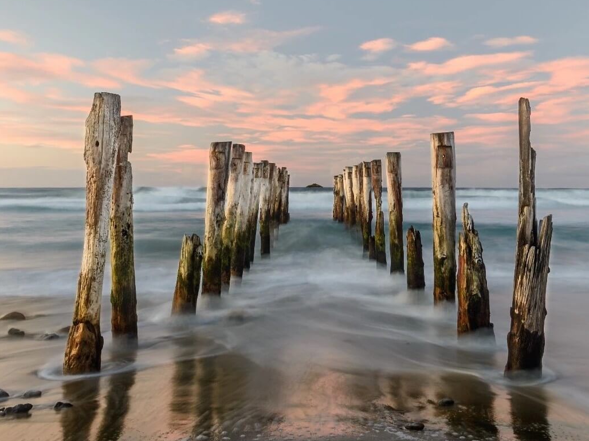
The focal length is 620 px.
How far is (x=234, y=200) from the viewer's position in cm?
1240

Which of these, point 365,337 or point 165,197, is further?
point 165,197

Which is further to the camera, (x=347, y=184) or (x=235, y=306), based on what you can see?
(x=347, y=184)

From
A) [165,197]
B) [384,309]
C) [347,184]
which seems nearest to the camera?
[384,309]

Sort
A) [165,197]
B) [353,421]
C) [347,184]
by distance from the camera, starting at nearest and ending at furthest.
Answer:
1. [353,421]
2. [347,184]
3. [165,197]

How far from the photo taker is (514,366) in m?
5.03

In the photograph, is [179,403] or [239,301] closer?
[179,403]

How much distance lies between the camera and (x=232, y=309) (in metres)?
9.32

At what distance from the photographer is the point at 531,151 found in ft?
16.7

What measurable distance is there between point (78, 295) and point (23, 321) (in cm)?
353

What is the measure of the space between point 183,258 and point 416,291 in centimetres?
378

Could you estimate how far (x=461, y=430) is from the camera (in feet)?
12.4

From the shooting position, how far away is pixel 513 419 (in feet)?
13.1

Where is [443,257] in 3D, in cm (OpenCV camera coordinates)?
(197, 49, 803)

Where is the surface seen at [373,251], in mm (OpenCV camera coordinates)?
(2106, 842, 16330)

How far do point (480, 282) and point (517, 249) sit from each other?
1644 millimetres

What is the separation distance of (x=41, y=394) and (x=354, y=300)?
584 centimetres

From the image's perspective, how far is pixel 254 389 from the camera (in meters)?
5.00

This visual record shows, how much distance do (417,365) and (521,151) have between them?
2208 mm

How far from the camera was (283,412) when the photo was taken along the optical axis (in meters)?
4.33

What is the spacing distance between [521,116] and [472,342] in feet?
8.44

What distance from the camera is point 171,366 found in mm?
5947

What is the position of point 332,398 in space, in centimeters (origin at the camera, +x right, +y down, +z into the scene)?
(29, 135, 465)
